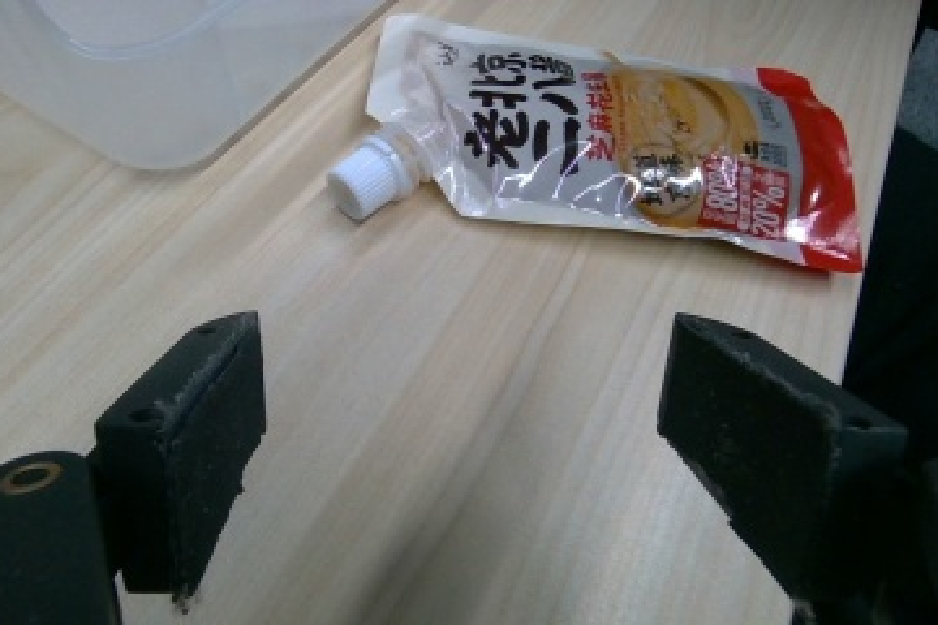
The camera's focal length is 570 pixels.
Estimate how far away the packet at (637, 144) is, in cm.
18.4
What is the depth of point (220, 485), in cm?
7.8
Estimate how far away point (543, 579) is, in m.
0.129
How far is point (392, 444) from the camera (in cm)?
14.1
